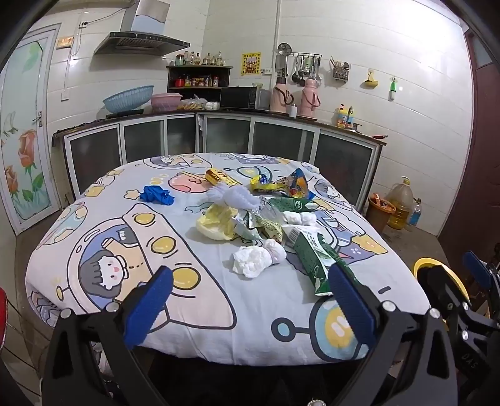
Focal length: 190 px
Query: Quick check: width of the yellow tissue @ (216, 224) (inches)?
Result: 2.7in
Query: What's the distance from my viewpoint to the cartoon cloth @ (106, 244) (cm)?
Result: 27.8cm
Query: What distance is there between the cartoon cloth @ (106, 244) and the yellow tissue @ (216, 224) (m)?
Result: 0.216m
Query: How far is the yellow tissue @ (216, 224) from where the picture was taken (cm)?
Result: 34.6cm
